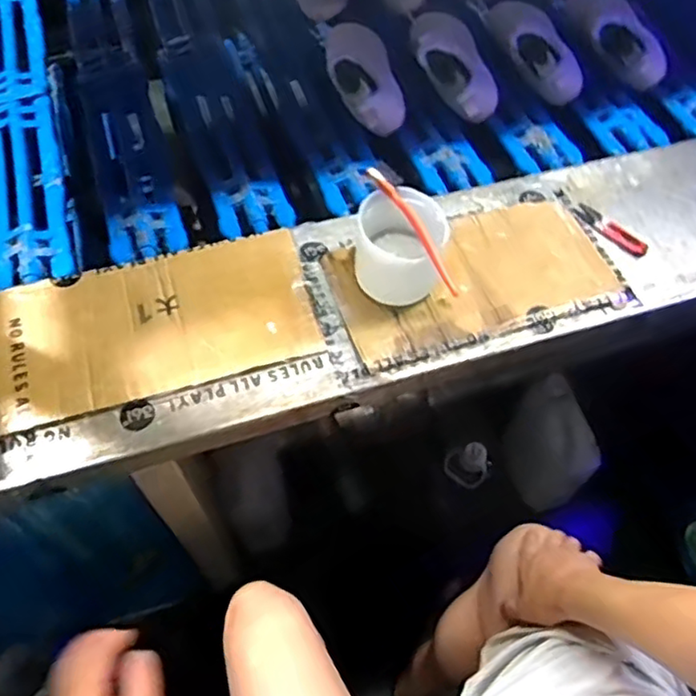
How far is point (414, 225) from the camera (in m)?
0.639
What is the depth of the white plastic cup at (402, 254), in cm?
68.4
